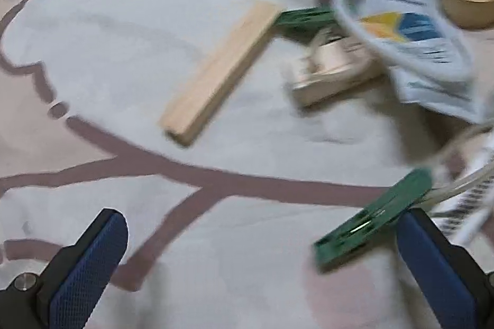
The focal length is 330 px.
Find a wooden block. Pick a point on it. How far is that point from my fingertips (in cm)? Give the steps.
Where the fingertips would meet: at (258, 205), depth ≈ 13.1 cm
Wooden block: at (190, 109), depth ≈ 16.1 cm
Ahead = object depth − fingertip depth = 16.1 − 13.1 = 3.0 cm
Right of the fingertips ≈ -3.5 cm
Down from the fingertips ≈ -4.0 cm
Distance = √(ahead² + right² + down²) = √(3.0² + (-3.5)² + (-4.0)²) = 6.1 cm
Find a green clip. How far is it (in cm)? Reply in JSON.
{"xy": [351, 236], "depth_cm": 11.5}
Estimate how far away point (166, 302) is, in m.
0.120
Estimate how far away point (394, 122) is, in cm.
14.4
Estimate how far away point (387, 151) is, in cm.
13.9
